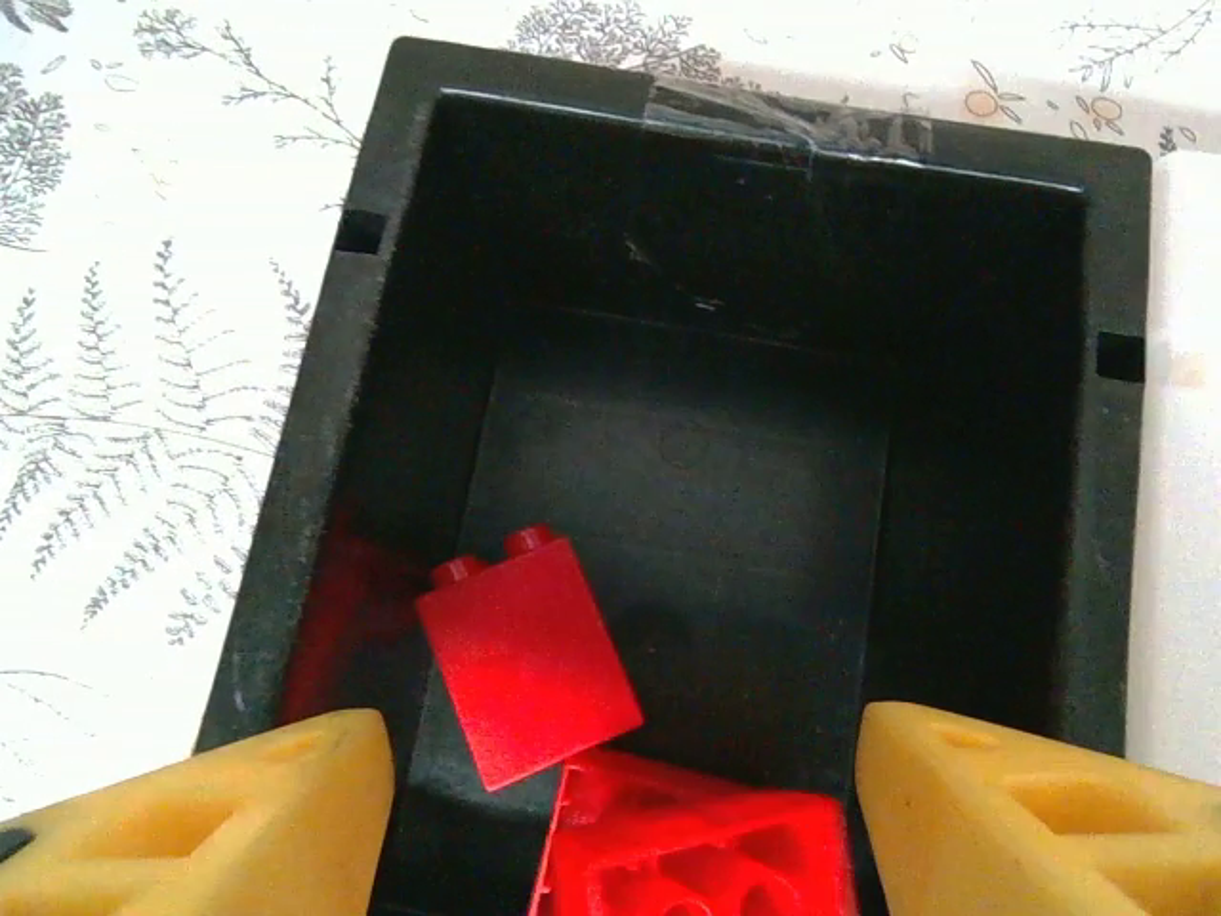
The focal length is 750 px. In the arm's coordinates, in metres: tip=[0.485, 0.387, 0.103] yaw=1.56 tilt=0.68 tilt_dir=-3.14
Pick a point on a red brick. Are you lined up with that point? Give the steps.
Red brick: pixel (531, 659)
Where the gripper would land if lowered straight down: (626, 710)
Gap right in the picture ~ -0.018 m
Gap up in the picture ~ 0.009 m
Picture right, in the arm's axes = (cos(yaw), sin(yaw)) = (cos(1.56), sin(1.56)) = (0.011, 1.000)
Picture up, in the arm's axes = (-sin(yaw), cos(yaw)) = (-1.000, 0.011)
Move = gap right * picture right + gap up * picture up = -0.018 * (0.011, 1.000) + 0.009 * (-1.000, 0.011) = (-0.009, -0.018) m
New position = tip + move = (0.485, 0.387) + (-0.009, -0.018) = (0.476, 0.369) m
Distance to move = sqrt((-0.009)**2 + (-0.018)**2) = 0.02012 m
Lined up (within 0.02 m)? 0.02012 >= 0.02, so no
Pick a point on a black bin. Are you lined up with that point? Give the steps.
Black bin: pixel (346, 382)
Where the gripper would land if lowered straight down: (626, 710)
Gap right in the picture ~ -0.039 m
Gap up in the picture ~ 0.048 m
Picture right, in the arm's axes = (cos(yaw), sin(yaw)) = (cos(1.56), sin(1.56)) = (0.011, 1.000)
Picture up, in the arm's axes = (-sin(yaw), cos(yaw)) = (-1.000, 0.011)
Move = gap right * picture right + gap up * picture up = -0.039 * (0.011, 1.000) + 0.048 * (-1.000, 0.011) = (-0.048, -0.038) m
New position = tip + move = (0.485, 0.387) + (-0.048, -0.038) = (0.437, 0.349) m
Distance to move = sqrt((-0.048)**2 + (-0.038)**2) = 0.061 m
Lined up (within 0.02 m)? 0.061 >= 0.02, so no
